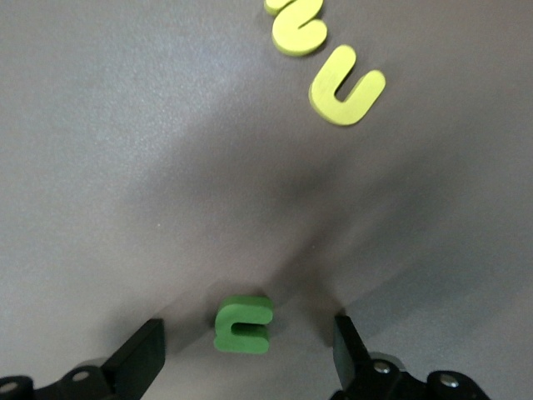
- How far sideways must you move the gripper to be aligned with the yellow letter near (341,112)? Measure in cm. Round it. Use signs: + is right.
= 4
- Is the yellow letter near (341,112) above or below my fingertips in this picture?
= above
